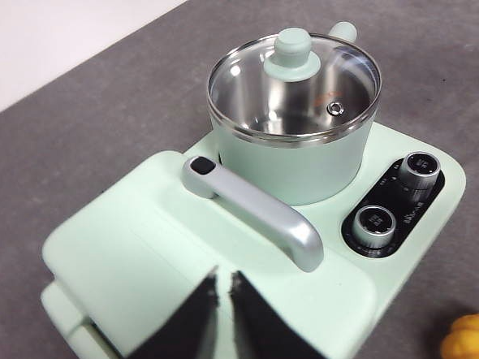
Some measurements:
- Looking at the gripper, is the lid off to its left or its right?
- right
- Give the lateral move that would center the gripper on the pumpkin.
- 18.5 centimetres right
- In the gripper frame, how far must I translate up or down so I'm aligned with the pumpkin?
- 14.4 centimetres down
